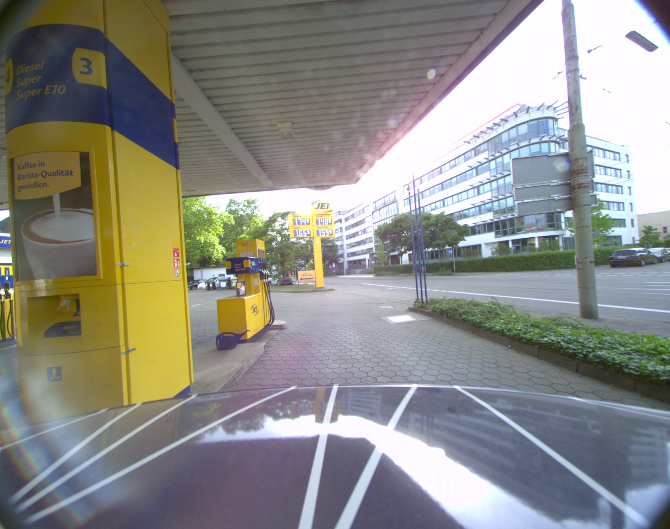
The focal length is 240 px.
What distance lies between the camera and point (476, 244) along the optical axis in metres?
38.2

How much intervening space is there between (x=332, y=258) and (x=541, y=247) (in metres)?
45.4

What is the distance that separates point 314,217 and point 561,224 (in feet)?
109

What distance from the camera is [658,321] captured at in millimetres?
6188

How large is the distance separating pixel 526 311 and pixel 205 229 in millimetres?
39880

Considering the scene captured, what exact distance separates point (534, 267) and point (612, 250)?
9.16 m

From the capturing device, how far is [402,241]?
34.3 meters

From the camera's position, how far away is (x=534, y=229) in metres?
31.2

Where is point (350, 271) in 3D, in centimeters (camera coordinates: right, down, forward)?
(444, 141, 7225)

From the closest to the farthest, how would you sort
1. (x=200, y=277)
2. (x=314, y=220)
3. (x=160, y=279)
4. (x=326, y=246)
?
(x=160, y=279)
(x=314, y=220)
(x=200, y=277)
(x=326, y=246)

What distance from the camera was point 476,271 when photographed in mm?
29890

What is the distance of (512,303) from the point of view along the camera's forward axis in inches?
386

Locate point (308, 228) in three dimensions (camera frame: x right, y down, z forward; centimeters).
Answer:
(-243, -336, 2060)

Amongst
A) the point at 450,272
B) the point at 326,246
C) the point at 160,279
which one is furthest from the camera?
the point at 326,246

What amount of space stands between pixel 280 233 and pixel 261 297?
2207 cm

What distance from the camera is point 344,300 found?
13.7 m

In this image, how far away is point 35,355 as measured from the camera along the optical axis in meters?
1.87

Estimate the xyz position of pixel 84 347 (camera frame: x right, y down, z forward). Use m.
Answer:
(-1.90, 0.60, 1.77)

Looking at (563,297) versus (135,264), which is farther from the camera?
(563,297)

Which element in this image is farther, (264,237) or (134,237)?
(264,237)

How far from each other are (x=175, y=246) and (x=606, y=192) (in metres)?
64.6

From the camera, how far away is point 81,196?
181cm

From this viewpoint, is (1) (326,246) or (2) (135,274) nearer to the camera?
(2) (135,274)
